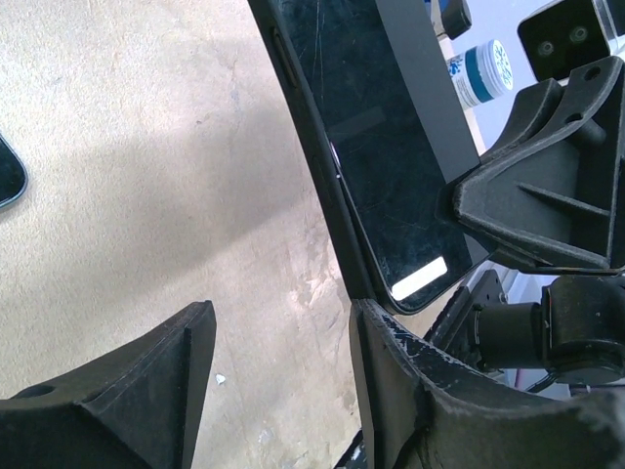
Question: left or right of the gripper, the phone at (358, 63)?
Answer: right

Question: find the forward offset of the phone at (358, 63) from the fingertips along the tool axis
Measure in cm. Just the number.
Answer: 5.9

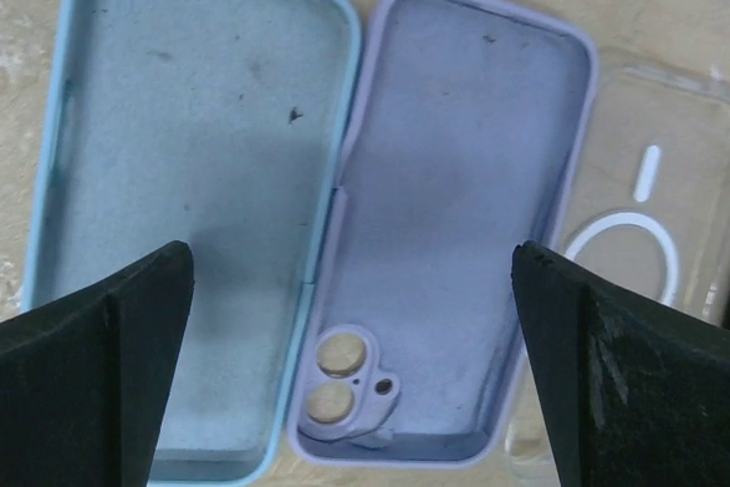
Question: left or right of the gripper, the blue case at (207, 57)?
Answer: left

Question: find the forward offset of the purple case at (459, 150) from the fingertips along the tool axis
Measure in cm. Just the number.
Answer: 3.8

